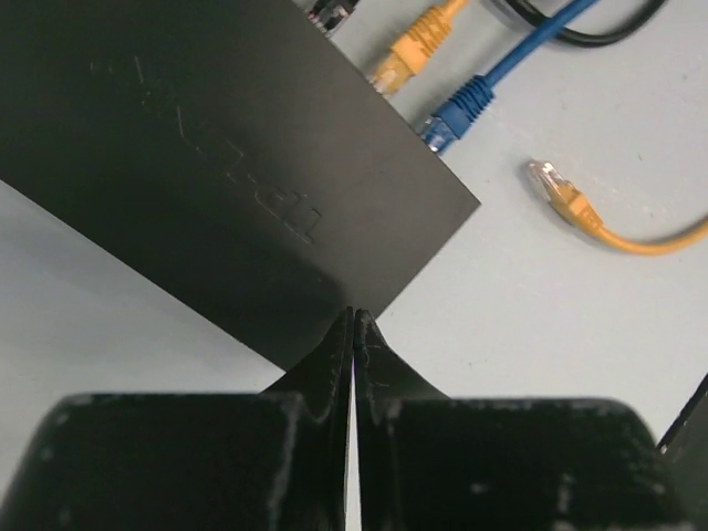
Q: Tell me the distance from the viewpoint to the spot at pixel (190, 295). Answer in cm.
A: 15.6
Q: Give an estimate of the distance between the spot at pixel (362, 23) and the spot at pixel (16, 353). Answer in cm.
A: 18.8
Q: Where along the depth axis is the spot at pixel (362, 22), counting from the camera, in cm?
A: 16.5
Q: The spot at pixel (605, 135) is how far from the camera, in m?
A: 0.203
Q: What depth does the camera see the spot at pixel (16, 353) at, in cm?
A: 17.0
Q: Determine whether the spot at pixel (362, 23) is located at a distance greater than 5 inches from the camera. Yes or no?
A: yes
